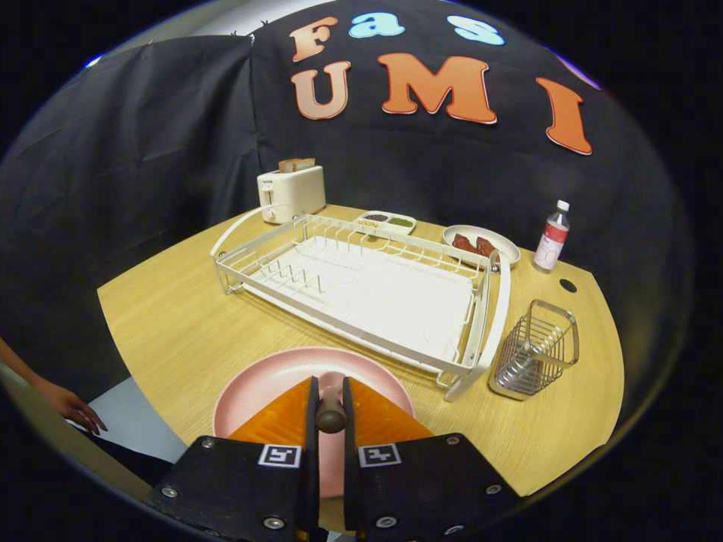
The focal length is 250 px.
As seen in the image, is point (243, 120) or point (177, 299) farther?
point (243, 120)

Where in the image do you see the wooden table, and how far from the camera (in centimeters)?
(178, 324), 32.3 centimeters

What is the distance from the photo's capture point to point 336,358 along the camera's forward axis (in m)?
0.258

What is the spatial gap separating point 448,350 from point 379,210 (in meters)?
0.672

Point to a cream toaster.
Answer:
(289,195)

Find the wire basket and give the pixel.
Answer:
[533,351]

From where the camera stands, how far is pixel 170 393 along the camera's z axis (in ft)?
0.692

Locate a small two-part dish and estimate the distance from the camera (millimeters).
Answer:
(387, 221), 671 millimeters

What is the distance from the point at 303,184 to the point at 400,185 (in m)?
0.319

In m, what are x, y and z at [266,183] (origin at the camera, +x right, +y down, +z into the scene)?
(-0.241, -0.268, 0.574)

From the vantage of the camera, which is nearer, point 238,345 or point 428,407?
point 428,407

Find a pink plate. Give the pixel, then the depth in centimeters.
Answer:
(269,391), 22.3 centimeters

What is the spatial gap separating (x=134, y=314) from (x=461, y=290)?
633mm

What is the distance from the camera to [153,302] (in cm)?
36.7

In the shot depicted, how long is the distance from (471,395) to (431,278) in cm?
24.5

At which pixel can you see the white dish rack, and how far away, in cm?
(368, 291), 40.1 cm

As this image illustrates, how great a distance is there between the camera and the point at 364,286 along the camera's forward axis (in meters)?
0.411

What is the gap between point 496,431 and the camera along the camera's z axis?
18.5cm

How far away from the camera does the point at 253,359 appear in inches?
11.11

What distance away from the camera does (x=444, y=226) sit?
683mm

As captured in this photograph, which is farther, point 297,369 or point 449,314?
point 449,314

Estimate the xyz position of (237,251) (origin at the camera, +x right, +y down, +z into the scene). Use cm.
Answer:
(-20.7, -4.1, 37.7)

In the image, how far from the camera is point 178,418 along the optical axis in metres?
0.183
